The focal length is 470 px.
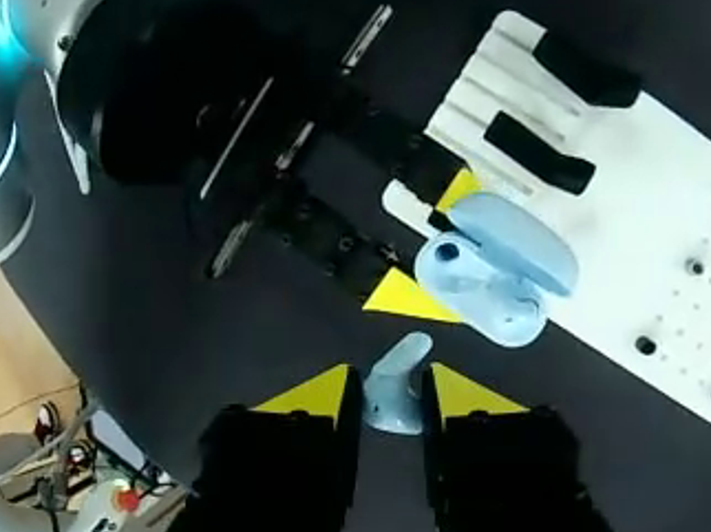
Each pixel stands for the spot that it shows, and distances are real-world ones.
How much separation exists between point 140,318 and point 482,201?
33.2 centimetres

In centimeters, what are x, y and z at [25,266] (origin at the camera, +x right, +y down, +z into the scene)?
(-36.6, 1.4, 42.4)

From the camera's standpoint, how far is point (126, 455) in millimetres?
974

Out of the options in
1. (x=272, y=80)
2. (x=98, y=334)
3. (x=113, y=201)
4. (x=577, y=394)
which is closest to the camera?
(x=272, y=80)

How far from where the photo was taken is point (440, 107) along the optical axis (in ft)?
0.949

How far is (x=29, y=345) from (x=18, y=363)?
0.161 metres

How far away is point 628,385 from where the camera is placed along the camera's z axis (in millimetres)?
273

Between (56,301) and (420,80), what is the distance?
407mm

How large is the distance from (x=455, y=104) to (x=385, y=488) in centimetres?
28.2

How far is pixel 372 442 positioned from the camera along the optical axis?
1.076 feet

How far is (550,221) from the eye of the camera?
0.888 feet

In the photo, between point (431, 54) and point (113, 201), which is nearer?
point (431, 54)

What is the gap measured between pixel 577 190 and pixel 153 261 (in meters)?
0.319

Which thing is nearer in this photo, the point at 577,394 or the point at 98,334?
the point at 577,394

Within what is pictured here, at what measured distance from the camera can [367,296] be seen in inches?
6.79

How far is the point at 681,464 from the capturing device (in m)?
0.265

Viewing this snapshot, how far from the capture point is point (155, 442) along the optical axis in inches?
15.35

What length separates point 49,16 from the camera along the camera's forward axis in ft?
0.507

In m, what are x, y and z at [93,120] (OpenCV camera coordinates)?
(-0.073, -0.037, 0.109)

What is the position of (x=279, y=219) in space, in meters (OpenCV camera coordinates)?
(-0.030, -0.018, 0.182)

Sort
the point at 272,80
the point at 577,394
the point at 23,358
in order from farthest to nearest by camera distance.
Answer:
1. the point at 23,358
2. the point at 577,394
3. the point at 272,80

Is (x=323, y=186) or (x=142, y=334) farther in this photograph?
(x=142, y=334)

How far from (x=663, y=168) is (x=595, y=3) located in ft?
0.408
